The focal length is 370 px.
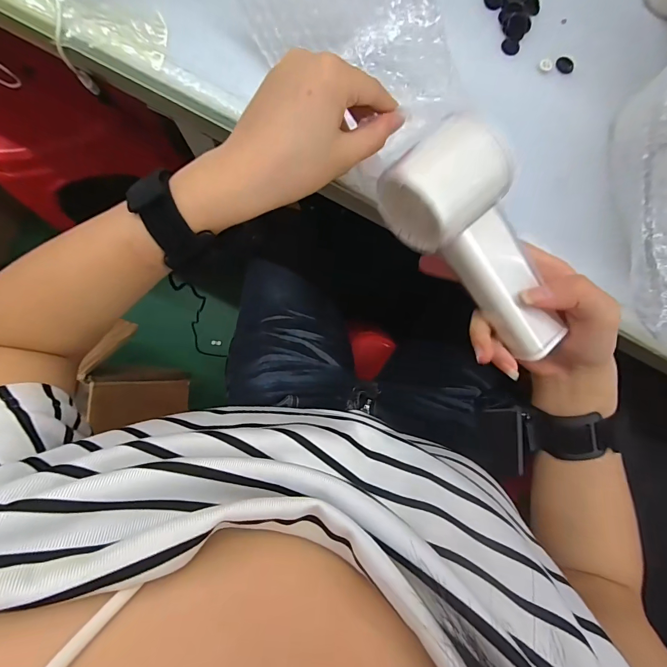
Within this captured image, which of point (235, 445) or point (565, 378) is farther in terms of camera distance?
point (565, 378)

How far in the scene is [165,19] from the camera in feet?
0.916

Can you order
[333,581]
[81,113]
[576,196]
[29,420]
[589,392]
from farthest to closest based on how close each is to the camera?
[81,113], [576,196], [589,392], [29,420], [333,581]

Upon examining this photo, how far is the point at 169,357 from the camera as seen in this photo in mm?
973

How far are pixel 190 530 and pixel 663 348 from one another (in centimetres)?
36.9

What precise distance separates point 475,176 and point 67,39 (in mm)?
324

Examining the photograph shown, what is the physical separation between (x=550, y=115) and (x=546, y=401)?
0.235m

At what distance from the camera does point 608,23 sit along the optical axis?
1.042 ft

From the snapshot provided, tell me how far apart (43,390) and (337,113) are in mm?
219

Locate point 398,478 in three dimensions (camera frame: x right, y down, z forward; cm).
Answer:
(3.7, 8.3, 21.2)

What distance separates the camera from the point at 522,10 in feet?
1.016

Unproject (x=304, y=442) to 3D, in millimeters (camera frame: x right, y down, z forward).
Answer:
(-17, 63, 215)

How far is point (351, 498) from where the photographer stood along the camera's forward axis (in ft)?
0.557

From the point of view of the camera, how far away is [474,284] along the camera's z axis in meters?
0.230

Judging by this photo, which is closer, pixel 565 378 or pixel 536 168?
pixel 565 378

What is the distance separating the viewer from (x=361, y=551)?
150 mm

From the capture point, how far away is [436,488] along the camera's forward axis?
0.208 m

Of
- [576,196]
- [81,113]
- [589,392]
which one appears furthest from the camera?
[81,113]

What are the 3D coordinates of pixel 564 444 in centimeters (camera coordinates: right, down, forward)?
(17.1, 8.3, 27.6)

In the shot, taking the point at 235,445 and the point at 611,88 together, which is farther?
the point at 611,88

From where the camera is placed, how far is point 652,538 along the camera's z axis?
416mm

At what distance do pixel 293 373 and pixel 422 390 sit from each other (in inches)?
6.88

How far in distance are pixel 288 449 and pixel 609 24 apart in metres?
0.437
